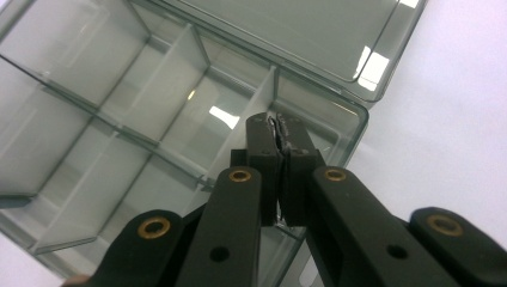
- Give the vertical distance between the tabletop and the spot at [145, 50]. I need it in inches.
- Roughly 0.0in
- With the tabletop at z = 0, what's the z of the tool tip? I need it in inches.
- Roughly 1.7in
